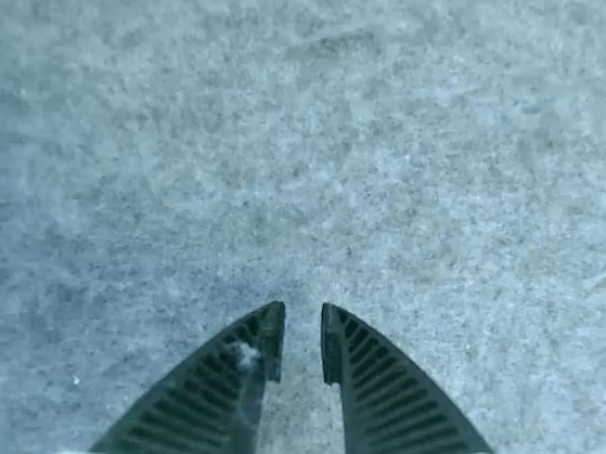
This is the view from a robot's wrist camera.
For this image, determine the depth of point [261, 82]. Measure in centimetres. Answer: 16.5 centimetres
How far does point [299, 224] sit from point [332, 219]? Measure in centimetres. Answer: 1.1 centimetres
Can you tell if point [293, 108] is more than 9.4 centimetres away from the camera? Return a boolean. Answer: true
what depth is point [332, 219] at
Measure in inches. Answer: 6.3 inches
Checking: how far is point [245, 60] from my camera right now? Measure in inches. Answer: 6.5 inches
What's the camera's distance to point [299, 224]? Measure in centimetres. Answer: 15.7 centimetres
